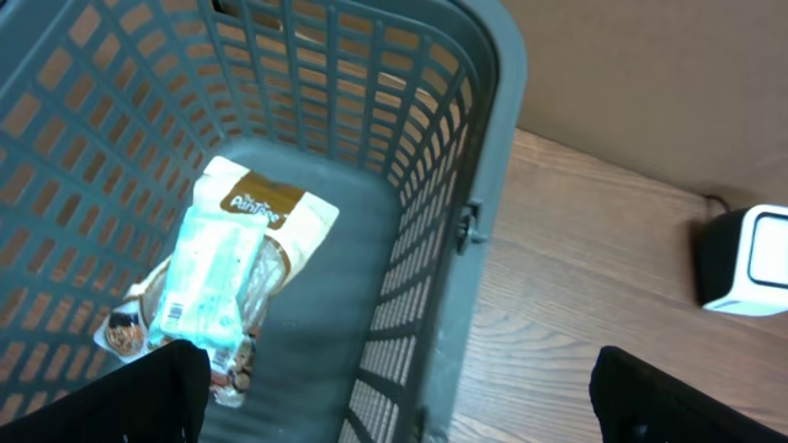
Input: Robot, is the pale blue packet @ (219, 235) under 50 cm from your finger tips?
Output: Yes.
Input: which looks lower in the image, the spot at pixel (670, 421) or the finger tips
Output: The spot at pixel (670, 421).
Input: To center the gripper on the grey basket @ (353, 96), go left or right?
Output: Left.
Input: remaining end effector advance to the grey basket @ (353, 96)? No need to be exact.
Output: ~30 cm.
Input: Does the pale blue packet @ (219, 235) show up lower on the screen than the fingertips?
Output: No.
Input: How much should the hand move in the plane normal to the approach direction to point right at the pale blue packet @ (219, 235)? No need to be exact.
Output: Left 17 cm and down 11 cm.
